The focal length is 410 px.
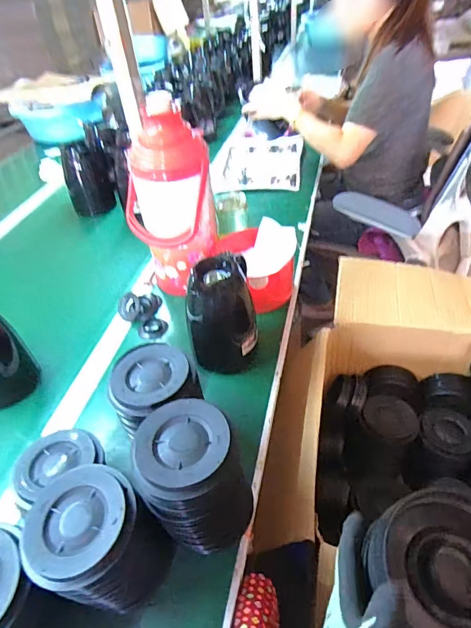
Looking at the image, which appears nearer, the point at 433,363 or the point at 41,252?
the point at 433,363

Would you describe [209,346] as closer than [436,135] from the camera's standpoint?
Yes

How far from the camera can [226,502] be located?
57.1cm

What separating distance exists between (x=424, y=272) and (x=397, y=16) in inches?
27.22

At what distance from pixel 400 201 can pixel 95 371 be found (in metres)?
1.099

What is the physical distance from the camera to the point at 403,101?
1.135 metres

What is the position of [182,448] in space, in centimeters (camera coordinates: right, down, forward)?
(-6.1, 15.3, 46.7)

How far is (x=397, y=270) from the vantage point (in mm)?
988

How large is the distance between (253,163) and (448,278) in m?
0.754

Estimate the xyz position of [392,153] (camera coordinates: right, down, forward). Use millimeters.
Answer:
(461, -472, 1205)

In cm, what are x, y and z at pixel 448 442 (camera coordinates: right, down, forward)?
(44.2, 26.8, 85.4)

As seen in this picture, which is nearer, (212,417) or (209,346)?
(212,417)

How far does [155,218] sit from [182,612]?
650 millimetres

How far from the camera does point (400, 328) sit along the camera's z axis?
0.875 metres

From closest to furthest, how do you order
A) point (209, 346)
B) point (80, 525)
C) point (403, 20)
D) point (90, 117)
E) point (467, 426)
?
point (80, 525)
point (209, 346)
point (467, 426)
point (403, 20)
point (90, 117)

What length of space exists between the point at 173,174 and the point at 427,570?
0.698 meters

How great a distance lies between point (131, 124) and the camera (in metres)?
0.825

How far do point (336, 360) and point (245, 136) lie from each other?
1012 millimetres

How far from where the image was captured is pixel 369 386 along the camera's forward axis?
92.0 cm

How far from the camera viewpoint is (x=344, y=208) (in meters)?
1.268

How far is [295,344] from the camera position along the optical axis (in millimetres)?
1465

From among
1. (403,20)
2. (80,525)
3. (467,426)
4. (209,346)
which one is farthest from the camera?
(403,20)

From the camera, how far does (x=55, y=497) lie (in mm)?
463
